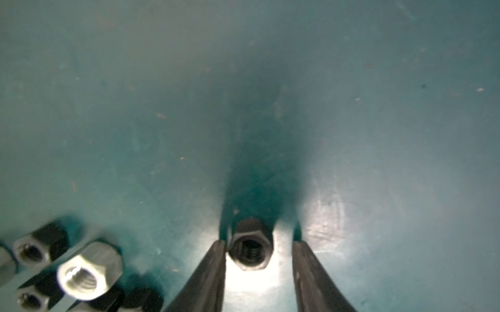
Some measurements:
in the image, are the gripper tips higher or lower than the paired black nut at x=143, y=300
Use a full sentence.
In the image, the gripper tips appear higher than the paired black nut at x=143, y=300.
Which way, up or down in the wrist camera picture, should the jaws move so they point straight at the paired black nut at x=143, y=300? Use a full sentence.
In the wrist camera image, pointing straight at the paired black nut at x=143, y=300 requires the gripper to move down.
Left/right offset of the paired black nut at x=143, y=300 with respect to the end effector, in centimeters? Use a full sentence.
The off-center distance of the paired black nut at x=143, y=300 from the gripper centerline is 6.1 centimetres to the left.
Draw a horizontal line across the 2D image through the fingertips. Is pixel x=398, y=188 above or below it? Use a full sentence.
In the 2D image, pixel x=398, y=188 is above the fingertips.
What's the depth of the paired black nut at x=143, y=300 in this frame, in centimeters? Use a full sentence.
In camera coordinates, the paired black nut at x=143, y=300 has a depth of 9.7 centimetres.
